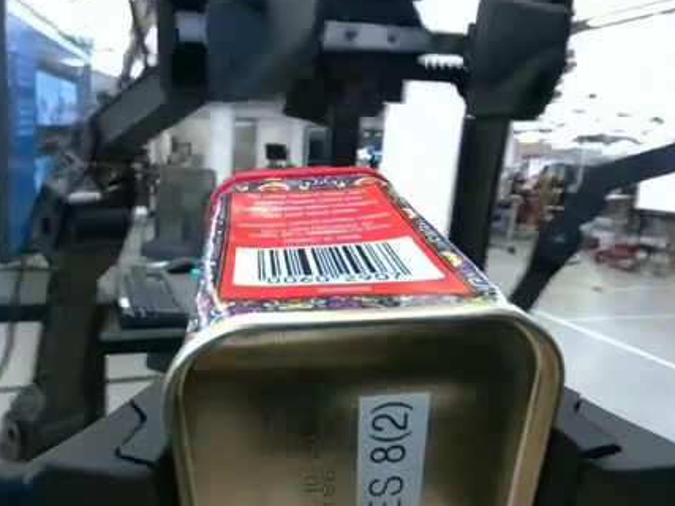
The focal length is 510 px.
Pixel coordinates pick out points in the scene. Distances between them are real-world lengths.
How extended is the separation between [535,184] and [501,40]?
506.7cm

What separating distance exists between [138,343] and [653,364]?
378.4 centimetres

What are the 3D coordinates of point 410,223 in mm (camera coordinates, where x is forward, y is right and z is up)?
(89, 12, 5)

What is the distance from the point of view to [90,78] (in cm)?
122.8

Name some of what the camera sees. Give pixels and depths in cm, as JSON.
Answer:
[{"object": "barcode label", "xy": [324, 263], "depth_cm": 7.4}]

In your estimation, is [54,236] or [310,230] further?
[54,236]

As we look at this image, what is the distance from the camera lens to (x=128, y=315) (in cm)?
106.7

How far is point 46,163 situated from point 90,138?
0.64 metres

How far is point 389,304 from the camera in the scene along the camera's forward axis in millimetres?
62

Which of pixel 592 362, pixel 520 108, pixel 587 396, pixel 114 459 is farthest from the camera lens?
pixel 592 362

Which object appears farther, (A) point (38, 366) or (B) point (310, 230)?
(A) point (38, 366)

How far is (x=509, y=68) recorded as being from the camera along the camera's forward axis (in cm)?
22.5

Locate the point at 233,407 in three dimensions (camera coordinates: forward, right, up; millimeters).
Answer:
(59, -12, -18)

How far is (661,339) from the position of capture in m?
4.24

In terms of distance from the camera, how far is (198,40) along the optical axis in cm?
20.7

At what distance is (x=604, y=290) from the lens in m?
5.38

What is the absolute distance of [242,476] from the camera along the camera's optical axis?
6.2 cm

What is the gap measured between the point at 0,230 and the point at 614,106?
16.936 ft
